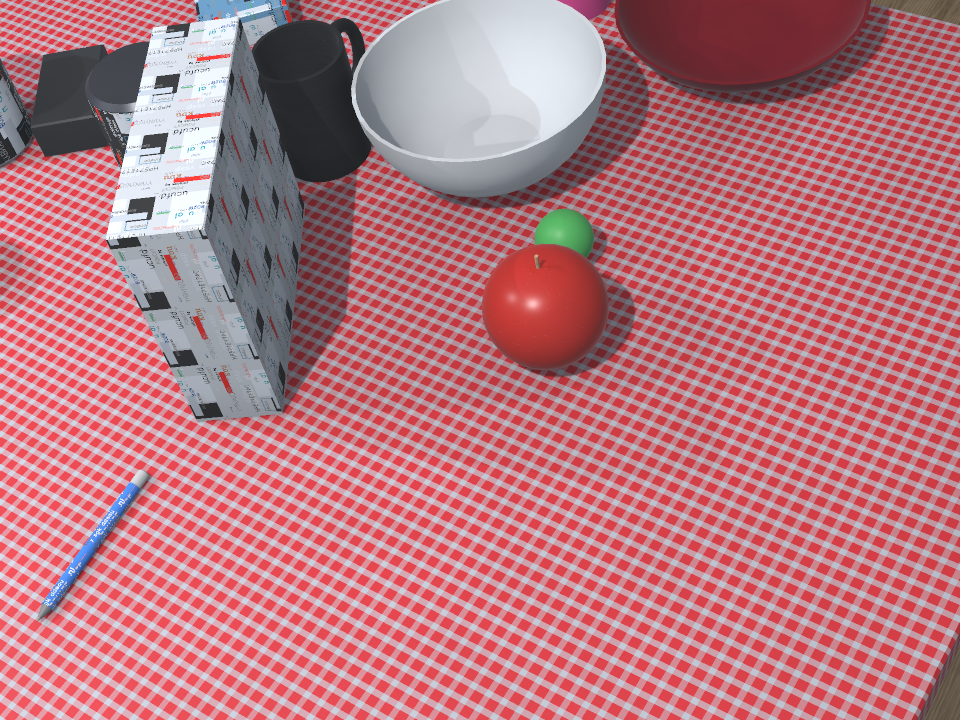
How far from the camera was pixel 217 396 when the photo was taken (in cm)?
93.8

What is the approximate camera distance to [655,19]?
44.25 inches

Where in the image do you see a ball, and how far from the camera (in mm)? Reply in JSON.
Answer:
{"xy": [566, 231], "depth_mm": 965}

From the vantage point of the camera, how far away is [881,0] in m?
2.497

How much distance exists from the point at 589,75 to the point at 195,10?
0.385 meters

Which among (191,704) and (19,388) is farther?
(19,388)

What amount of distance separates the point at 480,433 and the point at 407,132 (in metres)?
0.271

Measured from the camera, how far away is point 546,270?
0.896 meters

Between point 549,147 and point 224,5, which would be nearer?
point 549,147

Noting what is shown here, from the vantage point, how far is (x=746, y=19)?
1.122 metres

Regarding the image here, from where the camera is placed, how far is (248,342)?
89.6 centimetres

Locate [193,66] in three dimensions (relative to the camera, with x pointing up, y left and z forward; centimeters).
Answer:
(18.2, 17.8, 91.2)

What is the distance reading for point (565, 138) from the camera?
0.979 m

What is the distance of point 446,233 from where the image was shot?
1033 mm

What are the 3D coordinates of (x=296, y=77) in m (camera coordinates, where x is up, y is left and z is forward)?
(0.209, 0.136, 1.088)

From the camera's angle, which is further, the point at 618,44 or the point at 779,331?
the point at 618,44

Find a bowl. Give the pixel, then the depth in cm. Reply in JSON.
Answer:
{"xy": [481, 93], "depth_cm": 110.4}

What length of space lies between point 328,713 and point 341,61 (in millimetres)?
457

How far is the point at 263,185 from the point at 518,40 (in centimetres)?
24.8
